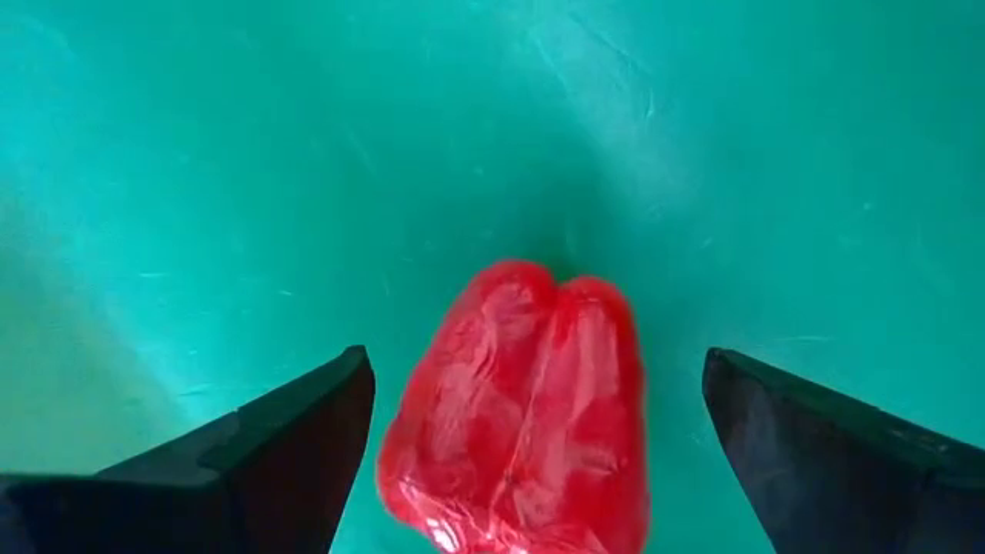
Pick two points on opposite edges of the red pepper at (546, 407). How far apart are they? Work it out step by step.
Real span ≈ 5.5 cm
Edge pixels: (400, 407), (642, 407)
Span in the image = 642 − 400 = 242 px
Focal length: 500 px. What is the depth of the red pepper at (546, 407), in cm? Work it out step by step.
Distance = focal length × real span ÷ span in the image = 500 × 5.5 ÷ 242 = 11.4 cm
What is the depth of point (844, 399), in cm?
7.9
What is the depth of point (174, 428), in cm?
18.0
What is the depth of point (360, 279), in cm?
16.1
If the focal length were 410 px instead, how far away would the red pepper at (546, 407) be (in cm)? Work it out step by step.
Distance = focal length × real span ÷ span in the image = 410 × 5.5 ÷ 242 = 9.3 cm
